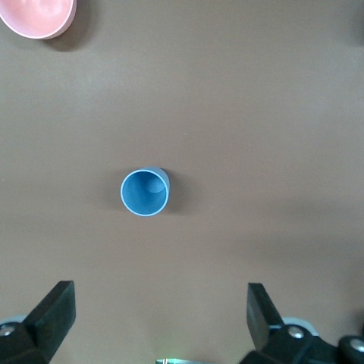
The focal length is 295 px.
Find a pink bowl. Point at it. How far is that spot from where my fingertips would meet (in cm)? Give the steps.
Where the fingertips would meet: at (163, 290), depth ≈ 16.4 cm
Pink bowl: at (35, 16), depth ≈ 51.6 cm
Forward = object depth - fingertip depth = 51.6 - 16.4 = 35.2 cm
Right of the fingertips ≈ -25.2 cm
Down from the fingertips ≈ -35.6 cm
Straight-line distance = sqrt(forward^2 + right^2 + down^2) = sqrt(35.2^2 + (-25.2)^2 + (-35.6)^2) = 56.0 cm
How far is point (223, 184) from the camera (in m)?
0.578
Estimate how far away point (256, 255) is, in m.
0.606
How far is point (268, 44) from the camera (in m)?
0.520
